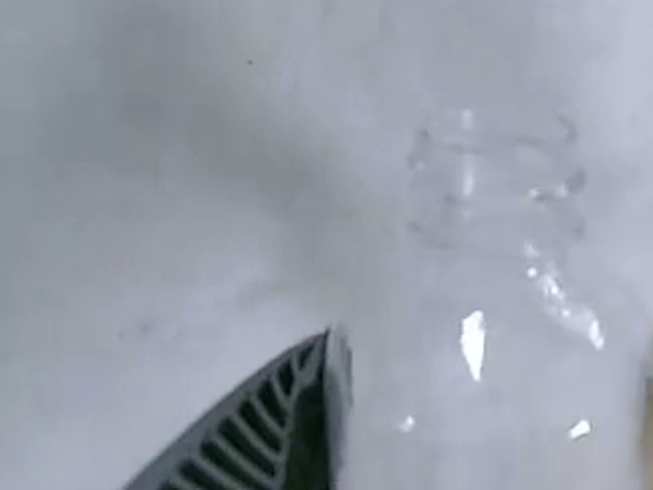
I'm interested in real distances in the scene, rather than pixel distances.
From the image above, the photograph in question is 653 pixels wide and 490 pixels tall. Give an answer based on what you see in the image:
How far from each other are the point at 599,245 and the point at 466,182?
0.03 m

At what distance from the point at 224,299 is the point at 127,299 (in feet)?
0.05

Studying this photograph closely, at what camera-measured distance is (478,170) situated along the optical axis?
0.15 metres

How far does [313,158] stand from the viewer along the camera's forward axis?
0.15 metres

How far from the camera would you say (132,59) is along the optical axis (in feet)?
0.47

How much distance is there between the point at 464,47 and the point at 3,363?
0.285ft

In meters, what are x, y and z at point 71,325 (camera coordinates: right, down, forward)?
(-0.038, 0.012, 0.145)

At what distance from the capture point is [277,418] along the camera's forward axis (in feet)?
0.36

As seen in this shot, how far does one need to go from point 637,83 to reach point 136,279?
0.293 ft

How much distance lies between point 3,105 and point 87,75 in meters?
0.01

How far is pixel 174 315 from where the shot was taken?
14.6 centimetres

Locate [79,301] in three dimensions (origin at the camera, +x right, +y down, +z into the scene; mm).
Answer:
(-37, 8, 145)

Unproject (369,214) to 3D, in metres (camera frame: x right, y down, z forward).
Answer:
(0.007, -0.005, 0.148)

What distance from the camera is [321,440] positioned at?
12.2 cm

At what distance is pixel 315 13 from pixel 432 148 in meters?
0.03

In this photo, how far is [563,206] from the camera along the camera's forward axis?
0.15 m

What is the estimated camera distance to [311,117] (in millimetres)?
147

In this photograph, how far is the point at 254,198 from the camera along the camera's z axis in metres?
0.15
